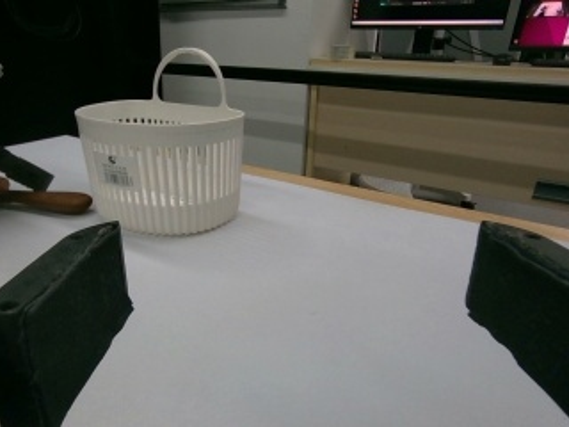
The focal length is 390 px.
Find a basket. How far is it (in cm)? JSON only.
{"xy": [162, 146], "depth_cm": 30.7}
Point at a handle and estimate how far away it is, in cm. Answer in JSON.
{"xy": [185, 50], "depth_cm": 36.6}
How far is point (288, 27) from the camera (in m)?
1.440
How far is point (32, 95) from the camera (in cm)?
143.7
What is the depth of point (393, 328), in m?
0.236
